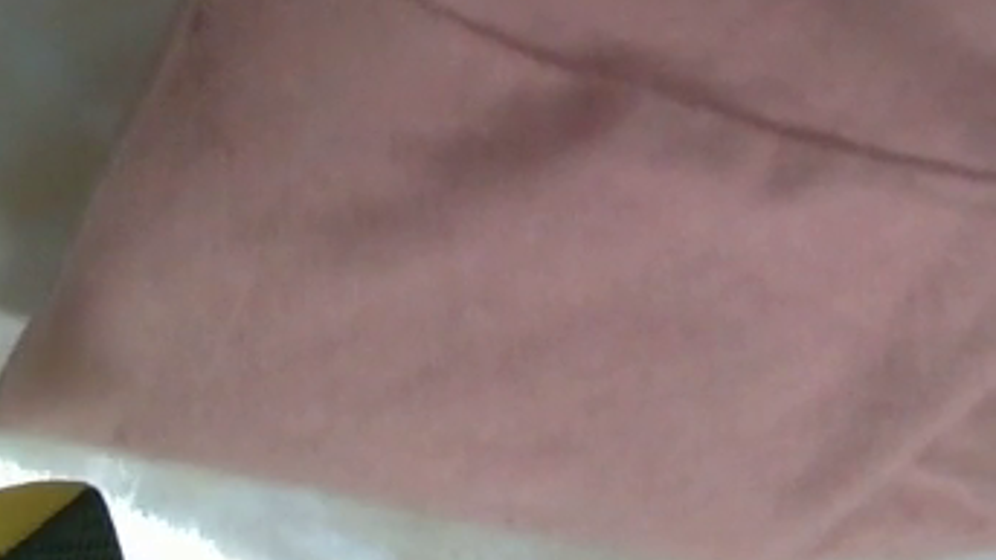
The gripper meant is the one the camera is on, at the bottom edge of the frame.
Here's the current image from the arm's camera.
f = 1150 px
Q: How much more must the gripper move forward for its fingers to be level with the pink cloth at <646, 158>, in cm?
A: roughly 5.6 cm
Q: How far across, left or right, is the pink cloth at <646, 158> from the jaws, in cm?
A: right 0.4 cm
